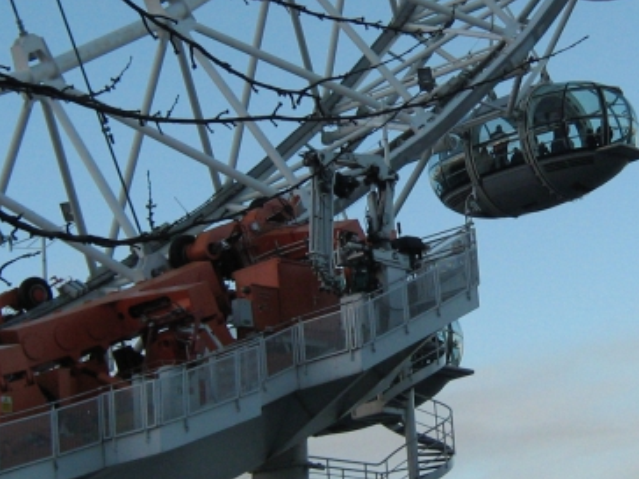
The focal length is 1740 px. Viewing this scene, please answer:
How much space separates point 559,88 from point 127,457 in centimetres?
1424

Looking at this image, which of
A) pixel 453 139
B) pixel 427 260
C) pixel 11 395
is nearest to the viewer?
pixel 11 395

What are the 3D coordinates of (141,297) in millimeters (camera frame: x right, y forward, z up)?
(-3178, 31595, -1036)

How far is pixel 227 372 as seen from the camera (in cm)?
3084

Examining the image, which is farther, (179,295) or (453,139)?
(453,139)

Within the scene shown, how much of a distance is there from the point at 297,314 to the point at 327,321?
3.48 ft

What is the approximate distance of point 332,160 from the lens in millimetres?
32169

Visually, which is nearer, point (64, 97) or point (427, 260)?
point (64, 97)

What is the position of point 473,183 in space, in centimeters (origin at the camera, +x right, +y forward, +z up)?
(350, 3964, 128)

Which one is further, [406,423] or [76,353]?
[406,423]

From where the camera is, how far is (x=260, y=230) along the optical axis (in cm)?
3406

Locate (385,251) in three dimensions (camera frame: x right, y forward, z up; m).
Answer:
(1.26, 33.42, -0.24)

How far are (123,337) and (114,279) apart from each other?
2.01m

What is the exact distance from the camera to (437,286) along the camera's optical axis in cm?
3441

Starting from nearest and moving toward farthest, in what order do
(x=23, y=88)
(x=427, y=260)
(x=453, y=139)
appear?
1. (x=23, y=88)
2. (x=427, y=260)
3. (x=453, y=139)

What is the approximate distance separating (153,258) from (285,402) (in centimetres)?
376

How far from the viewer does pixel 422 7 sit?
38.9 meters

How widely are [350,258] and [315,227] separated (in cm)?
130

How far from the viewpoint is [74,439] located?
93.7ft

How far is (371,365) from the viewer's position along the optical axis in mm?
32504

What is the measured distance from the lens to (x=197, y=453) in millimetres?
32037

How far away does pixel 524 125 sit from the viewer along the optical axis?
3851cm

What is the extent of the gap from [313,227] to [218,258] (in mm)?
2534
